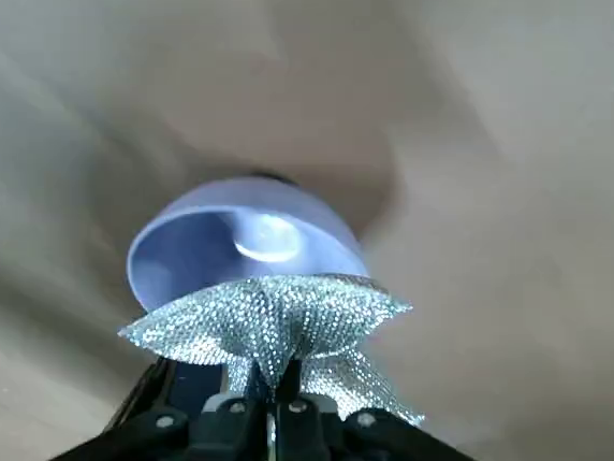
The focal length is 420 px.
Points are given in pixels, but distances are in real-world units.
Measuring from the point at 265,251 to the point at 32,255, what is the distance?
0.600 ft

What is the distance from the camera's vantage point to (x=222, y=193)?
0.623 ft

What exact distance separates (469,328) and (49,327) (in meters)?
0.362

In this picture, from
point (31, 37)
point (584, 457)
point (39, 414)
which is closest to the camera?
point (31, 37)

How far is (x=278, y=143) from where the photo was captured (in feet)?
0.731

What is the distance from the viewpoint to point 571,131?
8.06 inches

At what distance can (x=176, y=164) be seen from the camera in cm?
23.8

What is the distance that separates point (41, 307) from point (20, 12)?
254 mm

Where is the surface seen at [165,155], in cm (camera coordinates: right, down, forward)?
(-8.0, -4.3, 23.4)

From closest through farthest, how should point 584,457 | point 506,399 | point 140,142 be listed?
point 140,142
point 506,399
point 584,457

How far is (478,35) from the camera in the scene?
17.8 cm

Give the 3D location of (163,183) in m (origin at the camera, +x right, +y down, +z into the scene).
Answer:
(-0.086, -0.028, 0.248)

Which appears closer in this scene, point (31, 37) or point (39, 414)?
point (31, 37)

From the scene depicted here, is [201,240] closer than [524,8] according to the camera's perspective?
No

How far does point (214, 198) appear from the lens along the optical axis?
18.4cm

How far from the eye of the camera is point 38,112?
22.1cm

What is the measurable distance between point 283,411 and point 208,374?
9.5 centimetres

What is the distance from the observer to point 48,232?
0.286 meters

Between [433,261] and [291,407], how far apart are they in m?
0.190

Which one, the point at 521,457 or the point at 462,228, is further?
the point at 521,457

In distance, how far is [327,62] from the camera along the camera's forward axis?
0.191 metres

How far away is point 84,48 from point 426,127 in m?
0.171

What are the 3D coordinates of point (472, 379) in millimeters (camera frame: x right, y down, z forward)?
(148, 134, 374)
